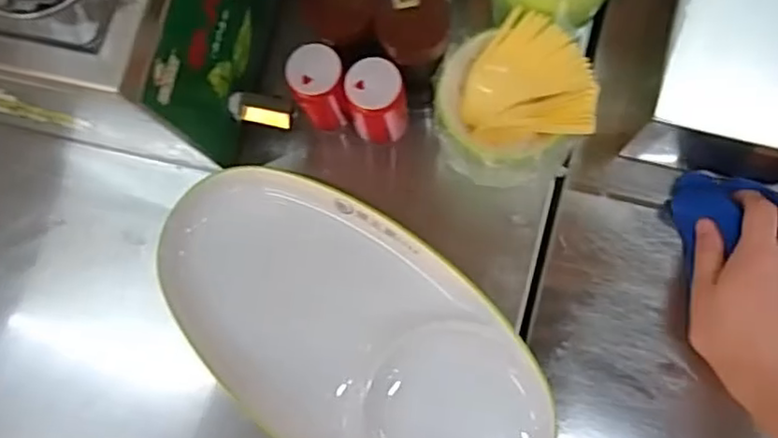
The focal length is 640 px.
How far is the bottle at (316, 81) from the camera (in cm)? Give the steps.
Edges: (318, 42), (319, 130)
Real span ≈ 7.6 cm
Span in the image = sqrt((319 - 318)^2 + (130 - 42)^2) = 88 px
Distance from the camera = focal length * real span / span in the image = 640 * 7.6 / 88 = 55.3 cm
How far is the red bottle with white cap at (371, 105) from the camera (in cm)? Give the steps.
Edges: (375, 56), (376, 143)
Real span ≈ 7.5 cm
Span in the image = sqrt((376 - 375)^2 + (143 - 56)^2) = 87 px
Distance from the camera = focal length * real span / span in the image = 640 * 7.5 / 87 = 55.2 cm
